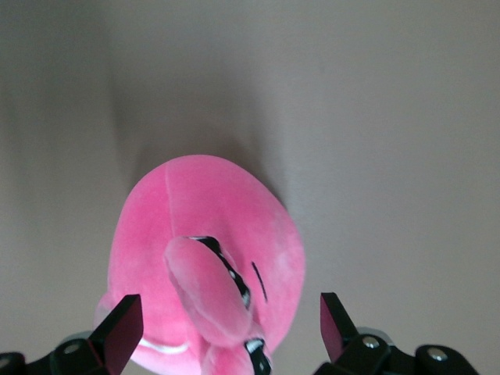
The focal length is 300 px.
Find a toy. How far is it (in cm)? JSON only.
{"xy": [207, 246], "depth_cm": 16.6}
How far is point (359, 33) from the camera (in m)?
0.296
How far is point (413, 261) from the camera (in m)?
0.324
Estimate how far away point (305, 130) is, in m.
0.307
